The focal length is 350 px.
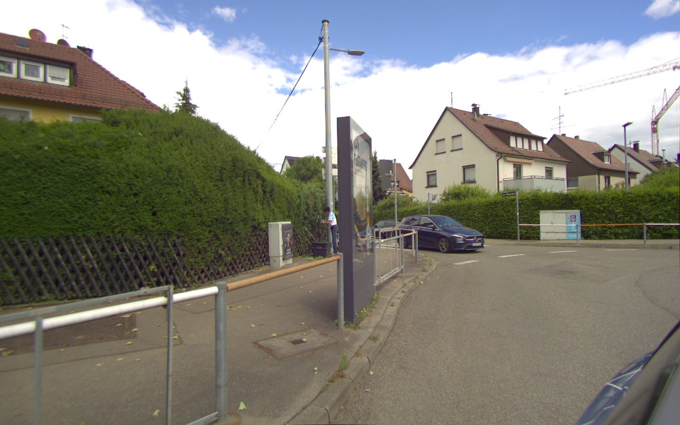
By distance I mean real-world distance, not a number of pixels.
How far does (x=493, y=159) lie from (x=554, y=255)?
57.5 feet

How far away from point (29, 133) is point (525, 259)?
12.6m

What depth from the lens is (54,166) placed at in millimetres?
5106

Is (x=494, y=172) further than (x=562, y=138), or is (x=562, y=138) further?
(x=562, y=138)

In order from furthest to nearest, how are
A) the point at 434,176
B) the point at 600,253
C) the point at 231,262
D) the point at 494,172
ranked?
the point at 434,176, the point at 494,172, the point at 600,253, the point at 231,262

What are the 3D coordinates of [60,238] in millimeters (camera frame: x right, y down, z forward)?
(-4055, 428, 5188)

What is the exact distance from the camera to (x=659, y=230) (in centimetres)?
1851

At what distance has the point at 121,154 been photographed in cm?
553

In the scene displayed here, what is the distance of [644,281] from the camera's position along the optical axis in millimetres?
7740

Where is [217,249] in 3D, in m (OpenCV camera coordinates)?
(-2.31, 0.77, 6.88)

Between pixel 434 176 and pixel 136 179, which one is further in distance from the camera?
pixel 434 176

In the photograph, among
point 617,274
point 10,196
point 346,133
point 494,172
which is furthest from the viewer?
point 494,172

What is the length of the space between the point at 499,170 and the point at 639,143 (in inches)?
1547

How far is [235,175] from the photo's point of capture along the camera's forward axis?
7.43 m

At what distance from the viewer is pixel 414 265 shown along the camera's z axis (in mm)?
9269

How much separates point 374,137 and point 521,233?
15.8 meters

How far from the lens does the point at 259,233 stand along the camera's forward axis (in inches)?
344

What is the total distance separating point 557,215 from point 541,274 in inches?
536

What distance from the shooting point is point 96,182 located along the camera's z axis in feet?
17.5

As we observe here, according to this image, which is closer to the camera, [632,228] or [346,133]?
[346,133]

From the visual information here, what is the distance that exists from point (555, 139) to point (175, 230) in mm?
44471

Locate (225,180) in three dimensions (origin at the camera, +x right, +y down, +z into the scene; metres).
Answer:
(-2.15, -0.53, 6.88)

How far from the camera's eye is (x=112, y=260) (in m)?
5.41
